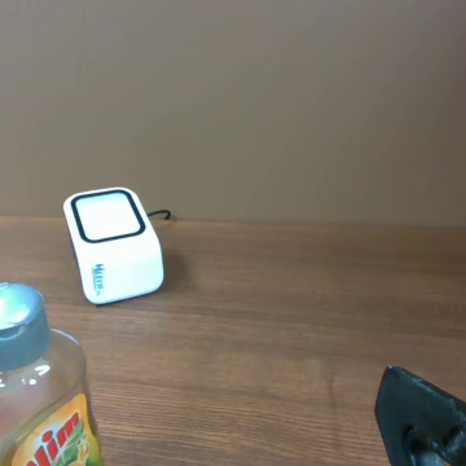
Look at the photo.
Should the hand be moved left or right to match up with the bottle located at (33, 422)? left
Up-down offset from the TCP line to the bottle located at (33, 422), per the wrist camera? 7.9 centimetres down
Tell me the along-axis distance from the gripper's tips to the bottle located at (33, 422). approx. 5.8 centimetres
